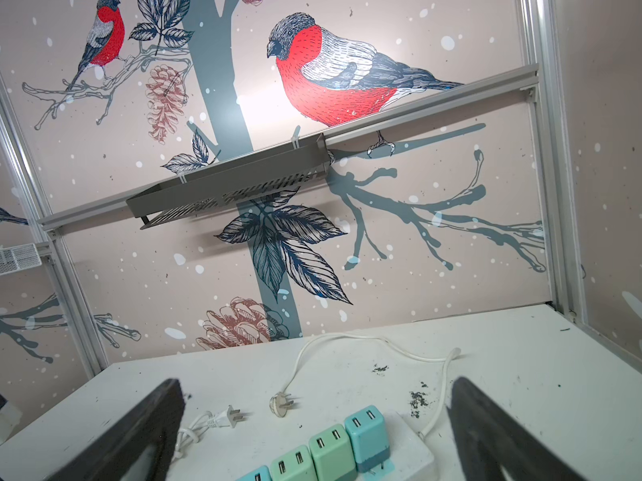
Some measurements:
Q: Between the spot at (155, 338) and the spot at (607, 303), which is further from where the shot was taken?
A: spot at (155, 338)
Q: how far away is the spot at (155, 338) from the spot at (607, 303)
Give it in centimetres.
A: 102.2
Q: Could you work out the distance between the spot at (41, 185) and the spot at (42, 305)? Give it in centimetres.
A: 30.5
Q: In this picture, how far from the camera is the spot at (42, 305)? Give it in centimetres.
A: 70.9
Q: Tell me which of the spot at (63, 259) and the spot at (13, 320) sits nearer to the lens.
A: spot at (13, 320)
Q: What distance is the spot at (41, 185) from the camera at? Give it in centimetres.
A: 72.7
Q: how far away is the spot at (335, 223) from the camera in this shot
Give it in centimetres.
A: 63.6
